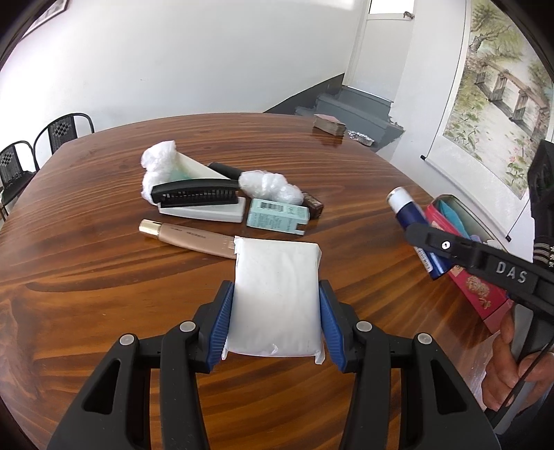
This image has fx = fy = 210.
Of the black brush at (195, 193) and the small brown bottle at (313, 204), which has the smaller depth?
black brush
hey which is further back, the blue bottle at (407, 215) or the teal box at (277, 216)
teal box
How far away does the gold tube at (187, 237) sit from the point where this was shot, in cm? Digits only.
20.6
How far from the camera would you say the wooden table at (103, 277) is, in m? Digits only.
0.162
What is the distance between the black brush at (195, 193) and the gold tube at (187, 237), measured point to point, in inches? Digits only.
2.1
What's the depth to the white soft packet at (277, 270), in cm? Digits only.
12.0
